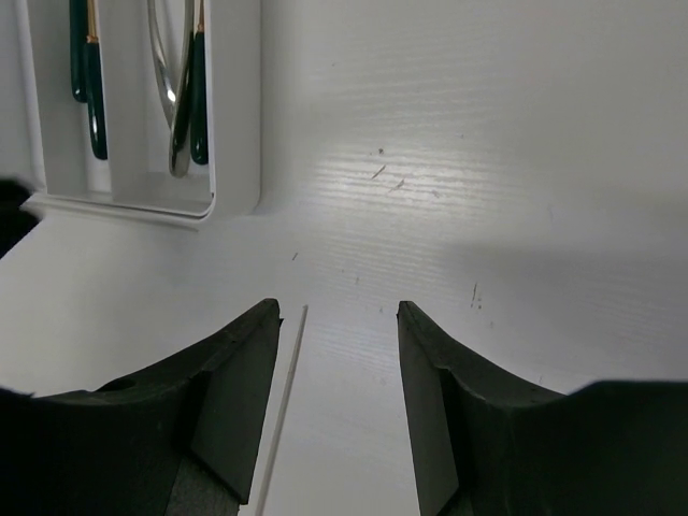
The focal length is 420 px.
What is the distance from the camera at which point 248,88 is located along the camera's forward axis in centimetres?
24.8

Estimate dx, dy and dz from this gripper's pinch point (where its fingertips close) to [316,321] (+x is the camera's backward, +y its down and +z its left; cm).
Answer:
(-12.6, 2.5, 1.8)

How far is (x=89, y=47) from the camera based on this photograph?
30.0 centimetres

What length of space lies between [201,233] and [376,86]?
167 mm

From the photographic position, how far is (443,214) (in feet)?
0.73

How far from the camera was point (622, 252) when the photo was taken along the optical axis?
18.9 cm

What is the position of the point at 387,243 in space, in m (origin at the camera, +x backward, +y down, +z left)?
(-0.242, -0.006, -0.019)

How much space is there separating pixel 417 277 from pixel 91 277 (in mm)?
314

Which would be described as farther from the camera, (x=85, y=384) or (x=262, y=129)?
(x=85, y=384)

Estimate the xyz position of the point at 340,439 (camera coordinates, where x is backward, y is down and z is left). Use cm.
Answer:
(-28.5, 12.5, 0.9)

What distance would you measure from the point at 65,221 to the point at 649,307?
45.2cm

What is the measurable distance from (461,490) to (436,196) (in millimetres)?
172

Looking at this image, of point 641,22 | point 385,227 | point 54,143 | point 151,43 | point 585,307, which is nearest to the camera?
point 641,22

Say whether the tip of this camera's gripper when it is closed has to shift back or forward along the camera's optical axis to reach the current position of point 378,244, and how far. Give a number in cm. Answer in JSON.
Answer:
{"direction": "forward", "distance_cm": 9.6}

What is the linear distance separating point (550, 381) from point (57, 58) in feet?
1.32

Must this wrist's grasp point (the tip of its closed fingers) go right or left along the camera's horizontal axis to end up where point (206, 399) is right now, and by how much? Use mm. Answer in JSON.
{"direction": "left", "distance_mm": 22}

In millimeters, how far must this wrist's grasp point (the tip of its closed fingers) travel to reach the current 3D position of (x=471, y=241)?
101

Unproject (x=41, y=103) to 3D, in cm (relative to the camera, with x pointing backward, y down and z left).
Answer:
(-31.3, -11.4, 23.5)

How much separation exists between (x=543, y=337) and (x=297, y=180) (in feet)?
0.54

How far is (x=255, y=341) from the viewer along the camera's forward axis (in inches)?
4.49

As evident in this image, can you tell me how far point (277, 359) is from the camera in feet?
0.98

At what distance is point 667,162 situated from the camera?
0.576ft

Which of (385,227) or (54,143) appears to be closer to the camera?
(385,227)

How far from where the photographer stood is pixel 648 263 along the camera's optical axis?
0.18 m

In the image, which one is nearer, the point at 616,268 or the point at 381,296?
the point at 616,268

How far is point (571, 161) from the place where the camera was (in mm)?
192

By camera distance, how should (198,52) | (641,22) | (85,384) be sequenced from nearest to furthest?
1. (641,22)
2. (198,52)
3. (85,384)
